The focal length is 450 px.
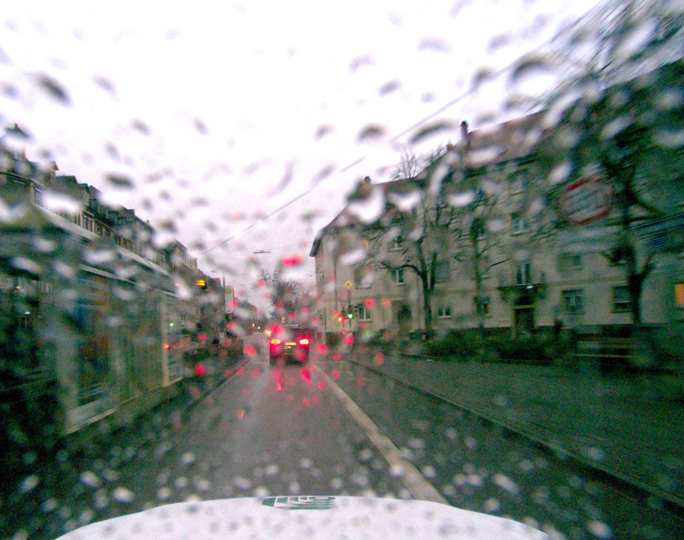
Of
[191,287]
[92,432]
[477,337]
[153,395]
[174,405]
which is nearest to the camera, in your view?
[92,432]

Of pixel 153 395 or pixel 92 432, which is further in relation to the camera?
pixel 153 395

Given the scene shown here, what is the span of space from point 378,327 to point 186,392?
30.6 meters

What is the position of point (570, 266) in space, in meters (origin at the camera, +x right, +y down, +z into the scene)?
(15.64, -0.04, 33.50)

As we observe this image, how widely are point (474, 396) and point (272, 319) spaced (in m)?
60.0

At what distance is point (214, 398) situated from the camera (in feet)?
31.1

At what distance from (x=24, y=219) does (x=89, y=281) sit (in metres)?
0.89

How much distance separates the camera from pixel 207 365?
13.2m

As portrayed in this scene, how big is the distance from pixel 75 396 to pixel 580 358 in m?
11.6

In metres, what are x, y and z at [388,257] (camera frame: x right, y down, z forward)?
(3.82, -0.97, 40.19)

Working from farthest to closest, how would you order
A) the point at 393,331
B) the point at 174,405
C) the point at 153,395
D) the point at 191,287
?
the point at 393,331, the point at 191,287, the point at 174,405, the point at 153,395

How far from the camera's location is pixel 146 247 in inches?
2788

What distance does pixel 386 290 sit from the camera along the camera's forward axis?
39.9 meters

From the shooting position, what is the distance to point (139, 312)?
706cm

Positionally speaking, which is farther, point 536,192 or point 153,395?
point 153,395

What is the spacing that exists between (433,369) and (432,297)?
80.5 ft

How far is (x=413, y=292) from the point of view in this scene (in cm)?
3909

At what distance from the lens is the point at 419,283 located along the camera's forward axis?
128 feet

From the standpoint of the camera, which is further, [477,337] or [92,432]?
[477,337]

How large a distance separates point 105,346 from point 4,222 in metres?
1.86

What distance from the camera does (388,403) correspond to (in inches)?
349

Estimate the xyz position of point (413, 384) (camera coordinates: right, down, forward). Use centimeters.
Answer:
(175, 288, 1134)

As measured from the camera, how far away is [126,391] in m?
6.26
